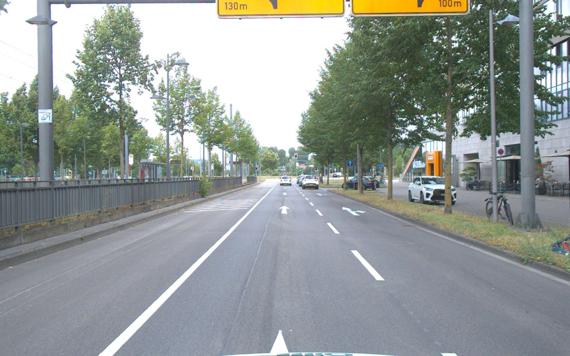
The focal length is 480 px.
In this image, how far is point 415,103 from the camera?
25149mm

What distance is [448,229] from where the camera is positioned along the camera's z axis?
13.5m

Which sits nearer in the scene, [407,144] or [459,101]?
[459,101]

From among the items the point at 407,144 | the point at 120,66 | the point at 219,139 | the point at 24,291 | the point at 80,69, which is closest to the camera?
the point at 24,291

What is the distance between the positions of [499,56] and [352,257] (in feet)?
40.0

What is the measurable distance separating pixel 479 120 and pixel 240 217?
922cm

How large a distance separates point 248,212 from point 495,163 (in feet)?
31.7

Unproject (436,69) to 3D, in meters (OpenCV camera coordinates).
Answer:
(5.51, -3.80, 18.02)

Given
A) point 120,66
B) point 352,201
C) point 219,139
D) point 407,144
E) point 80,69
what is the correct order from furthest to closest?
1. point 219,139
2. point 352,201
3. point 407,144
4. point 120,66
5. point 80,69

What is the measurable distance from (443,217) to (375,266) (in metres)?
8.42

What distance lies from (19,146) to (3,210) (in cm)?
5156

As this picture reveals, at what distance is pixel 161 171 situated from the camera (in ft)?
216

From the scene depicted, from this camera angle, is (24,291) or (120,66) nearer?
(24,291)

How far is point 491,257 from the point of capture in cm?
932

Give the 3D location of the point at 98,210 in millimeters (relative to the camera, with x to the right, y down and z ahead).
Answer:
(-5388, 944, 13515)

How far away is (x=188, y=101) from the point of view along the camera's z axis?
88.2 ft

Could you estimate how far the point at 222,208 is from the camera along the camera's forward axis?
22.7m

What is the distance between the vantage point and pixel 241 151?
194 ft

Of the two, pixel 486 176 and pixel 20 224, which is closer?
pixel 20 224

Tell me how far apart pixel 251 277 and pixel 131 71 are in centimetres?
1147

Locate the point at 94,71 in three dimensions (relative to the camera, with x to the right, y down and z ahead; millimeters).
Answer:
(-6427, -3244, 15822)

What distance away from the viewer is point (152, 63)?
57.3 feet

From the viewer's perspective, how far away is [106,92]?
15750 mm
